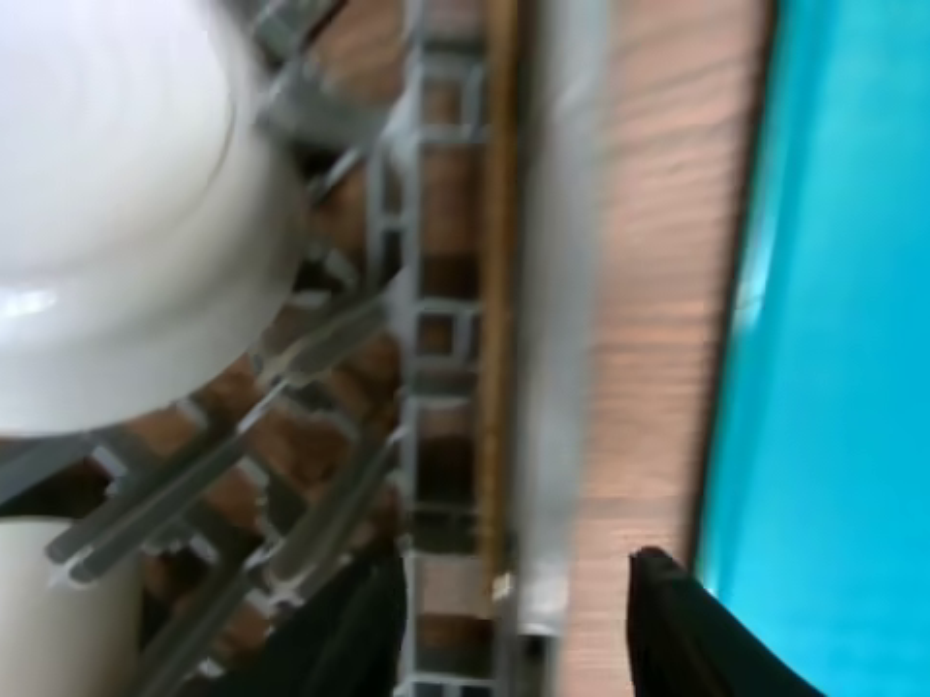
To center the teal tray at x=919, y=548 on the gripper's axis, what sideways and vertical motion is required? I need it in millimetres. 152 millimetres to the right / 99 millimetres down
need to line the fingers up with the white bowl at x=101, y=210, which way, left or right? Left
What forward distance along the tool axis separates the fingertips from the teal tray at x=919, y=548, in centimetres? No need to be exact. 11 centimetres
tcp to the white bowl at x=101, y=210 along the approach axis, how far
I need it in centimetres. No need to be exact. 5 centimetres
